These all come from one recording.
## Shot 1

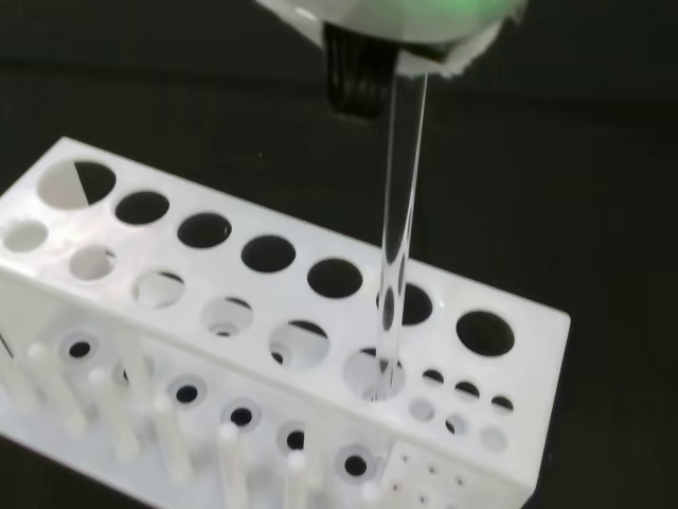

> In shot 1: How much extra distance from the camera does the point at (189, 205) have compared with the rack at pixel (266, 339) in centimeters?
My estimate is 3.8 cm.
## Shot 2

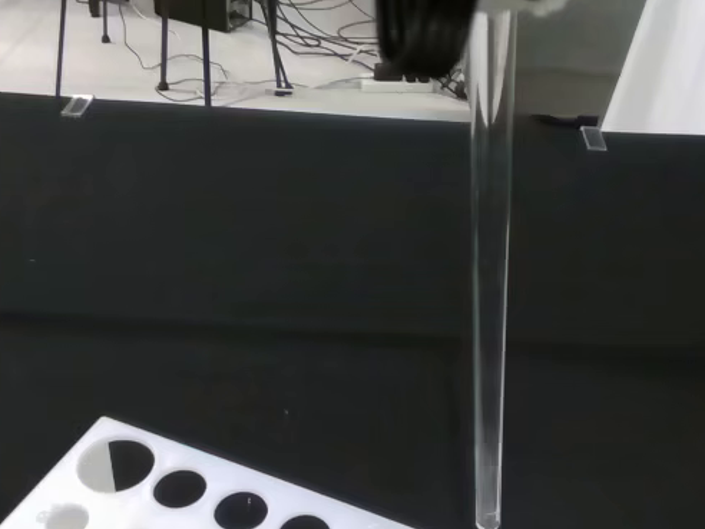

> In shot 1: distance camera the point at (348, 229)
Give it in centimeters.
That's 38.0 cm.
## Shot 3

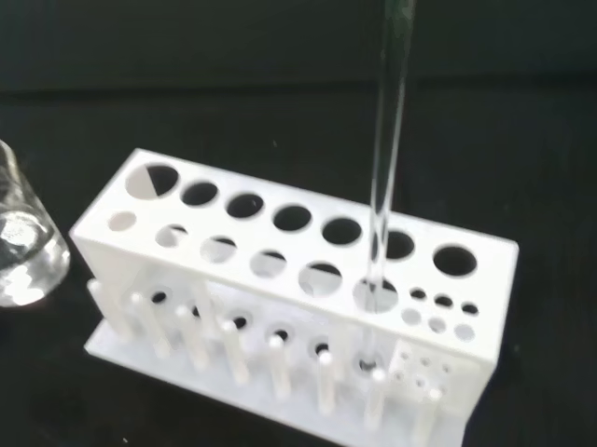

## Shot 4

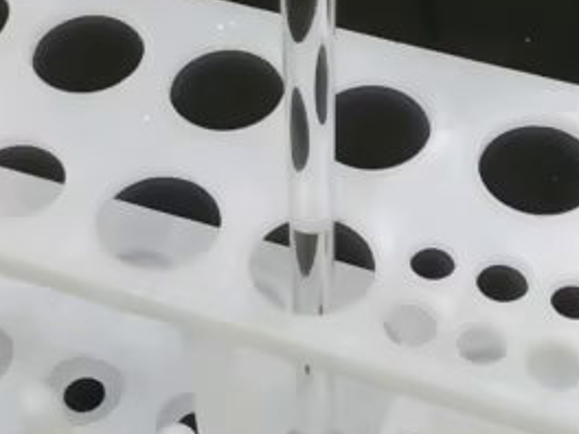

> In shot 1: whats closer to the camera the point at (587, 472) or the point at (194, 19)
The point at (587, 472) is closer.
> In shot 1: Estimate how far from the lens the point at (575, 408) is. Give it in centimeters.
It's 31.8 cm away.
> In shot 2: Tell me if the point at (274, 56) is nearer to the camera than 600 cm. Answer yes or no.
yes
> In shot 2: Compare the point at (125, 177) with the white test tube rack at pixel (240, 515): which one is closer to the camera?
The white test tube rack at pixel (240, 515) is the nearer one.
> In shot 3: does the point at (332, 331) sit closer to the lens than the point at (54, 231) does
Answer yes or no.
yes
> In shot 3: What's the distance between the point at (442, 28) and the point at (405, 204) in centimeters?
23.3 cm
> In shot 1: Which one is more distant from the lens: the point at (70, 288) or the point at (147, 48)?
The point at (147, 48) is more distant.
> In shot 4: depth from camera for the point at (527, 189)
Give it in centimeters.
The camera is 34.6 cm from the point at (527, 189).
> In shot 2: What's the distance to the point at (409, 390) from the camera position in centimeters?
54.5 cm or so.
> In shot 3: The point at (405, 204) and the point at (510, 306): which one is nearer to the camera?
The point at (510, 306), I think.
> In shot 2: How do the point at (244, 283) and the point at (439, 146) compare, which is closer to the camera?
The point at (244, 283), I think.
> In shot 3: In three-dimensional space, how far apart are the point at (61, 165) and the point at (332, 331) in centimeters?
Close to 29.4 cm.
